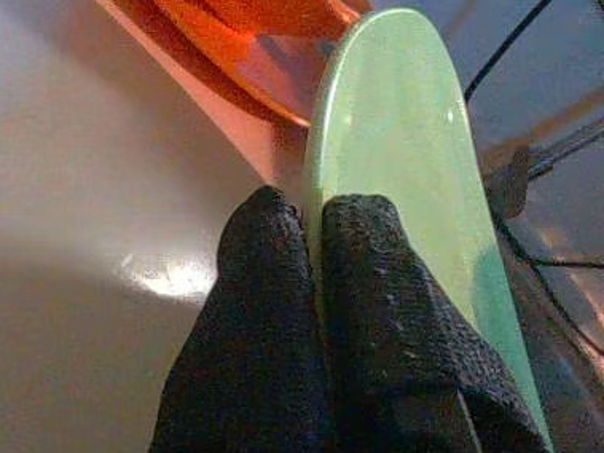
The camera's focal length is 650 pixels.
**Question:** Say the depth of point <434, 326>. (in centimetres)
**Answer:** Around 6.8 centimetres

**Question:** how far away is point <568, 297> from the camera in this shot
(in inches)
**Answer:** Around 27.2 inches

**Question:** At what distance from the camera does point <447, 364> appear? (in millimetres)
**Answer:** Around 64 millimetres

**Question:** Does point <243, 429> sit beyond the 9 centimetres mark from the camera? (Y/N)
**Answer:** N

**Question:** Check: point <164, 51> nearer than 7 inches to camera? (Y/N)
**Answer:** N

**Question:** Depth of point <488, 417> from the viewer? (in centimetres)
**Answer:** Around 6.5 centimetres

